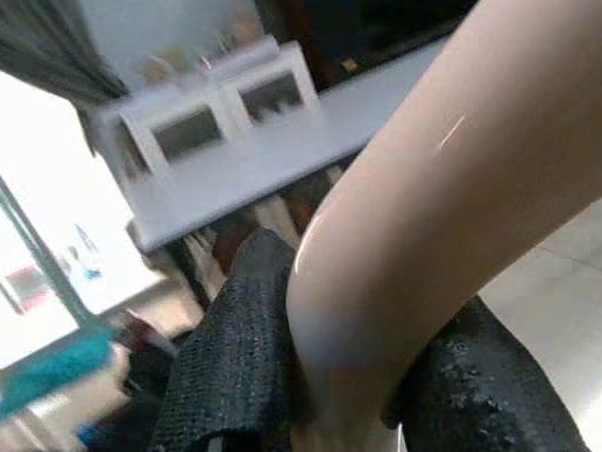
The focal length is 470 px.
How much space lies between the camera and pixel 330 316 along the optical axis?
0.209 ft

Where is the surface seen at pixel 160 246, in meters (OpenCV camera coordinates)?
(-0.264, 0.038, 0.873)

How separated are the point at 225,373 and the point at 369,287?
0.021 metres

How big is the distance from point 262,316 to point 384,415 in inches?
1.06

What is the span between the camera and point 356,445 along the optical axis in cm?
7.5

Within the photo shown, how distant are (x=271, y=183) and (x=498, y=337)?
2.965 ft

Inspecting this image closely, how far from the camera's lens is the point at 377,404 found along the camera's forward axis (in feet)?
0.230

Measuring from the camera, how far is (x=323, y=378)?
0.219ft

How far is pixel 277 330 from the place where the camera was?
0.199 ft

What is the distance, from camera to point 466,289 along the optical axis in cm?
6.2

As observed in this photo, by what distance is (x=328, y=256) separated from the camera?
0.208 feet

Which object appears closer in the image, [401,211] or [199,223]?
[401,211]

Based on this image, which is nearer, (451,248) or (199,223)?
(451,248)

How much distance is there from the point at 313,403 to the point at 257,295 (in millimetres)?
18

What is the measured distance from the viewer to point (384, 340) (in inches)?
2.51

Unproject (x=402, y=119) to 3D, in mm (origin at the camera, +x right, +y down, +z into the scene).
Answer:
(13, -14, 62)

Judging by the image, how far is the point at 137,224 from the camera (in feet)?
3.311

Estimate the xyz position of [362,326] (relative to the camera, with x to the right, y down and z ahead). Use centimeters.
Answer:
(0.8, 1.3, 6.3)
